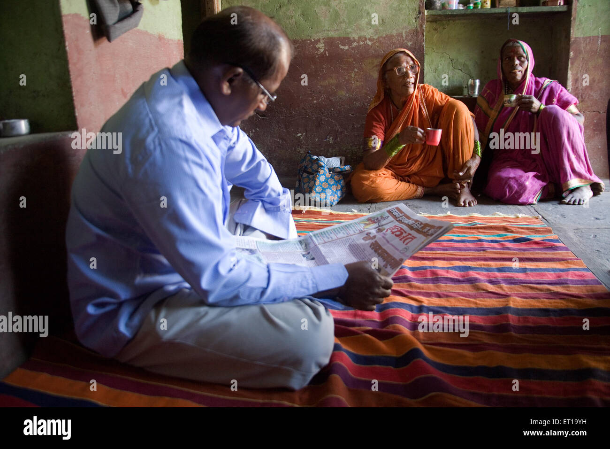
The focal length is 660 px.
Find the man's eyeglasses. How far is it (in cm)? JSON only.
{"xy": [256, 81], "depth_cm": 135.4}
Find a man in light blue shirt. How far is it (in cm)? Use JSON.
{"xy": [191, 227], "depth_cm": 128.1}
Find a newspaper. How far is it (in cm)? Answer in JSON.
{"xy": [354, 242], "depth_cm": 171.1}
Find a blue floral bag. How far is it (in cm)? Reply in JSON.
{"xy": [320, 181], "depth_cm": 327.6}
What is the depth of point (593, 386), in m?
1.473
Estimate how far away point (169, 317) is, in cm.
138.7
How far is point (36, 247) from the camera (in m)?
1.592
